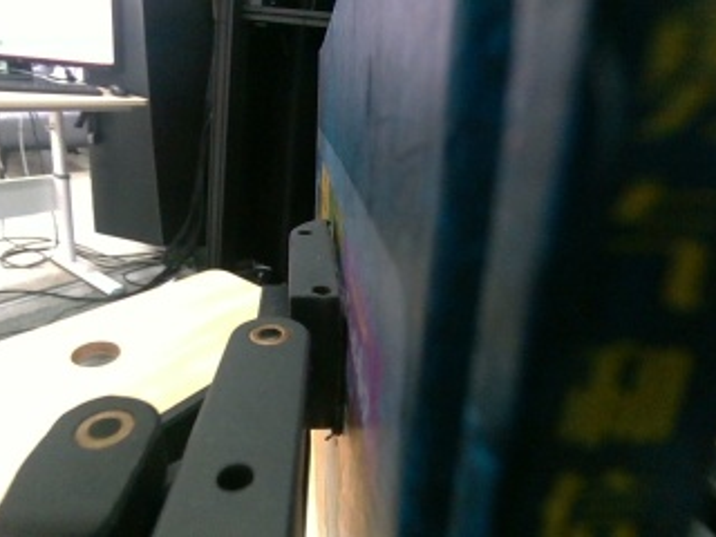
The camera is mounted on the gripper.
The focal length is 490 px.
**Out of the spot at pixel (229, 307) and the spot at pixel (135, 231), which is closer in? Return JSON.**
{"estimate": "spot at pixel (229, 307)"}

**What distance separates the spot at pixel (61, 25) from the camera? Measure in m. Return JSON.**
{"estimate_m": 1.57}

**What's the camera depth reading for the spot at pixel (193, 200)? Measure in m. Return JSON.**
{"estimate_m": 1.76}

